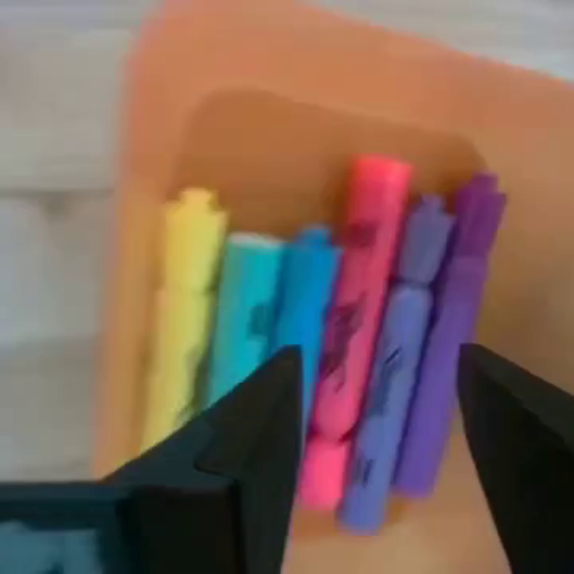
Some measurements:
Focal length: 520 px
Operator: Could you tell me how far to the left or right the blue marker seen at (306, 276) is from the fingers in mm? Roughly is fine.
Robot: Something like 21 mm left.
Operator: Project the fingertip-to-pink marker seen at (381, 174) vector onto the approach axis: how long is it in mm? Roughly is fine.
Robot: That'd be 66 mm.
Operator: how much to move the arm left or right and up or down so it lines up with the yellow marker seen at (193, 216)
Give it in mm. Roughly is fine.
Robot: Approximately 54 mm left and 21 mm up.
Operator: How far forward, along the gripper's axis, is the blue marker seen at (306, 276) from the tips of the jaws in mm? Roughly is fine.
Robot: 56 mm from the fingertips.
Operator: I'd like the distance from the camera to the yellow marker seen at (193, 216). Give it in mm. Roughly is fine.
Robot: It's about 151 mm away.
Operator: Is the pink marker seen at (381, 174) higher or lower than the gripper's aim point in the wrist camera, and by what distance in mm? Roughly is fine.
Robot: Shift 31 mm up to line up.
